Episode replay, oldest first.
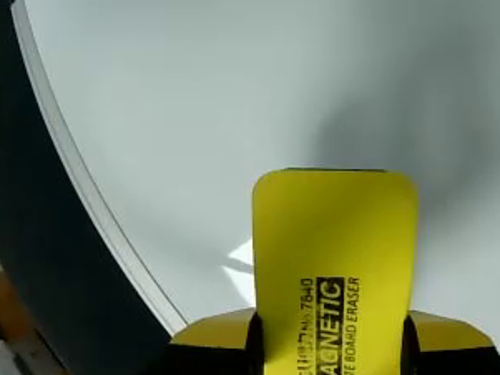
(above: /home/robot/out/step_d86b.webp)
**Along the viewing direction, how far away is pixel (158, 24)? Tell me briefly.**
It's roughly 186 mm from the lens.

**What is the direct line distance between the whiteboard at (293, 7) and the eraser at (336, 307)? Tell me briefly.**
Around 146 mm.

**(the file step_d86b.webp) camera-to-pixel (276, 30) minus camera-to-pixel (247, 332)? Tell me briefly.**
It's 78 mm deeper.

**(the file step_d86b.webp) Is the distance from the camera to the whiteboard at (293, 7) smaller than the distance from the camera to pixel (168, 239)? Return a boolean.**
True

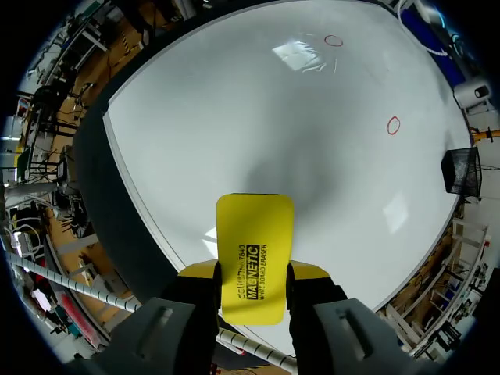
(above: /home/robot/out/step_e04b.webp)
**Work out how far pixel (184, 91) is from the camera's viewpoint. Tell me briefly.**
That's 170 mm.

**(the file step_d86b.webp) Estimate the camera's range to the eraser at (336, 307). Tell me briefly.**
It's roughly 92 mm from the lens.

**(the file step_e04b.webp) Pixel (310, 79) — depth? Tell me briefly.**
Close to 162 mm.

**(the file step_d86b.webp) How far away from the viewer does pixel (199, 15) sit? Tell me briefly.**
Looks like 178 mm.

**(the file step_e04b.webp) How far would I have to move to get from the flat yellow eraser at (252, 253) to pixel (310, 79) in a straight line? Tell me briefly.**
They're about 201 mm apart.

